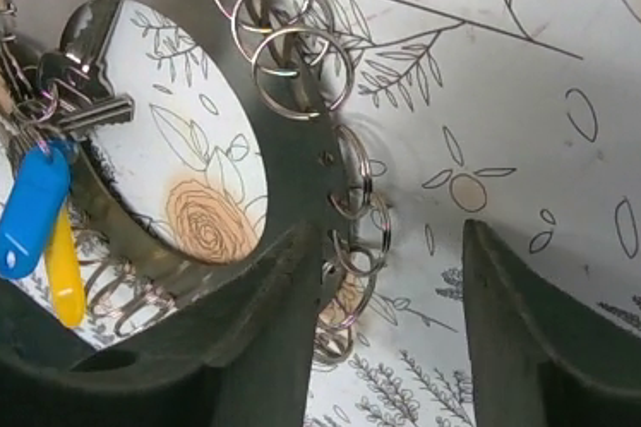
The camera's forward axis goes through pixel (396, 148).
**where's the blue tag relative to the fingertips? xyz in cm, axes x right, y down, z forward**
-11.5, -0.9, 7.2

